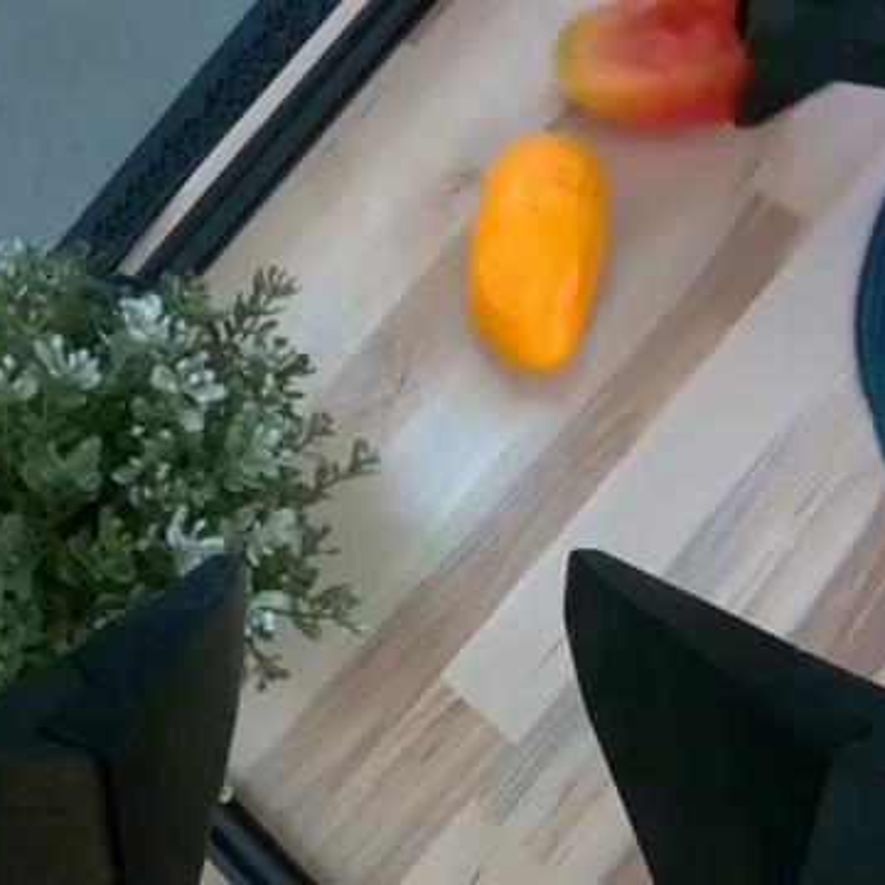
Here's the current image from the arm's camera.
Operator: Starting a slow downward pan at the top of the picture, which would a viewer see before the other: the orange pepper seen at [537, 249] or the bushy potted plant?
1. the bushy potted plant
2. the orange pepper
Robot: 2
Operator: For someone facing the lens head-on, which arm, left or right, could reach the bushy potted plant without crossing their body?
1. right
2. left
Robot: 1
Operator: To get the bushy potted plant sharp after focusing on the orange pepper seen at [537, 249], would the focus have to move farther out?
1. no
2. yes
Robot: 1
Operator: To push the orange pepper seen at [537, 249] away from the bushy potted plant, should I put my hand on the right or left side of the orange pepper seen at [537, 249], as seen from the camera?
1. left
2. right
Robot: 1
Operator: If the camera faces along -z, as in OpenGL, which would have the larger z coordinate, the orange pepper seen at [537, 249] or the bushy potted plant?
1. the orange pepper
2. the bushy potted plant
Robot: 2
